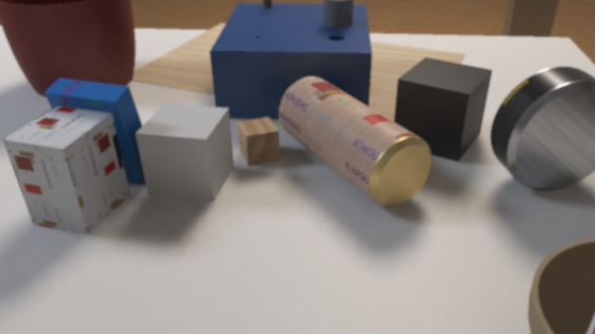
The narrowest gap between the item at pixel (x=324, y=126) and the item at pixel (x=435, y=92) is 2.6 centimetres.
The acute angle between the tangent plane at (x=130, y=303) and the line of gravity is 90 deg.
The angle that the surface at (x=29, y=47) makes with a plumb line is 4 deg.
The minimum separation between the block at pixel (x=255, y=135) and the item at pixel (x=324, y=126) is 0.9 centimetres.
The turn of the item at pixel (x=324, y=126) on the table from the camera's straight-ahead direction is 30 deg.
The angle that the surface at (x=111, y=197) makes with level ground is 90 deg.
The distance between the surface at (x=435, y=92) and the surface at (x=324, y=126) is 9.2 centimetres.
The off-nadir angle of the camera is 60 deg.
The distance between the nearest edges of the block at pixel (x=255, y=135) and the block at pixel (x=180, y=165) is 1.1 centimetres.
